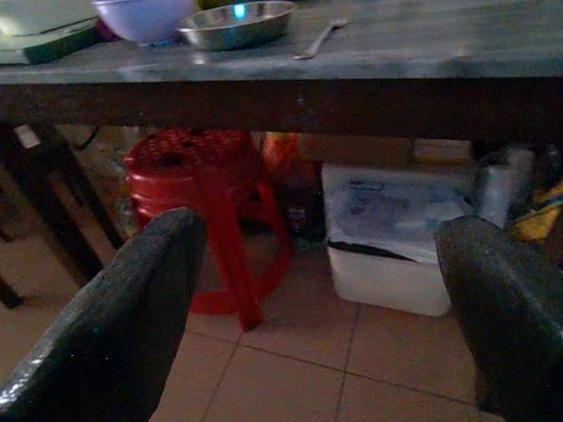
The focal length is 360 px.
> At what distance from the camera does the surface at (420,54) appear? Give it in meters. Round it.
0.33 meters
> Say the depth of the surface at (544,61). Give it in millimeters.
288 millimeters
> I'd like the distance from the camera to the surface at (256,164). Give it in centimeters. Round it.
83 centimeters
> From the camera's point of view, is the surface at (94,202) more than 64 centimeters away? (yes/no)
Yes
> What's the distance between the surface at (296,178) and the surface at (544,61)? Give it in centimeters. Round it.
80 centimeters
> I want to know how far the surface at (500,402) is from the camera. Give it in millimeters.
72 millimeters
